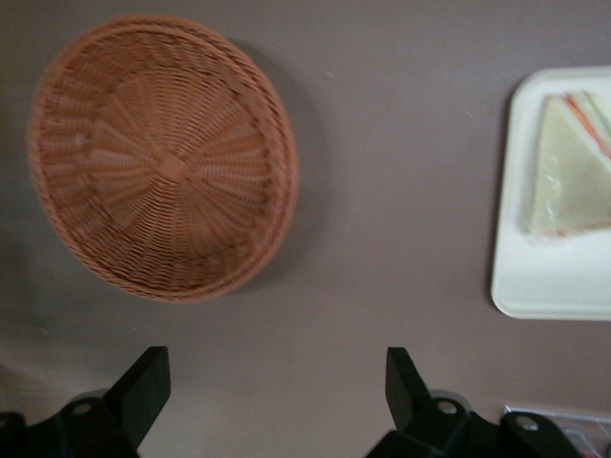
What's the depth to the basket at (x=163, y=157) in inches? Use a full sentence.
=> In camera coordinates, the basket at (x=163, y=157) has a depth of 16.6 inches.
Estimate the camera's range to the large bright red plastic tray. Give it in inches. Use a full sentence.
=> I can't tell, because I don't see any large bright red plastic tray.
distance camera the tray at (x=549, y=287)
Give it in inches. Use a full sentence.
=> The distance from the camera to the tray at (x=549, y=287) comes out to 16.7 inches.
